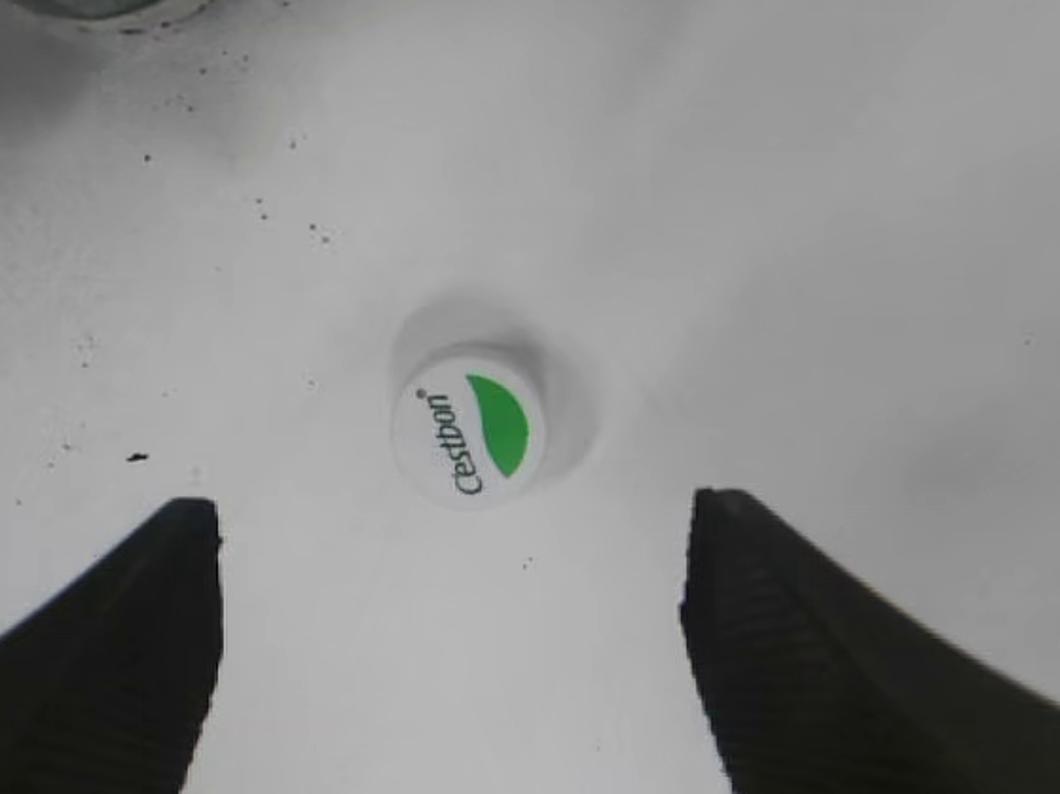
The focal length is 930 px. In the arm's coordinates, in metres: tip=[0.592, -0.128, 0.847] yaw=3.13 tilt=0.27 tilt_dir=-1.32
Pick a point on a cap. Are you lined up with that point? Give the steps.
Cap: at (471, 423)
Where the gripper would land: (471, 457)
Error right in the image ≈ 0.000 m
Error up in the image ≈ 0.006 m
Image right, in the arm's axes = (cos(yaw), sin(yaw)) = (cos(3.13), sin(3.13)) = (-1.000, 0.012)
Image up, in the arm's axes = (-sin(yaw), cos(yaw)) = (-0.012, -1.000)
Move = error right × image right + error up × image up = 0.000 × (-1.000, 0.012) + 0.006 × (-0.012, -1.000) = (0.000, -0.006) m
Target = tip + move = (0.592, -0.128) + (0.000, -0.006) = (0.592, -0.134) m
Distance to move = √(0.000² + (-0.006)²) = 0.006 m
Lined up (within 0.02 m)? 0.006 < 0.02, so yes
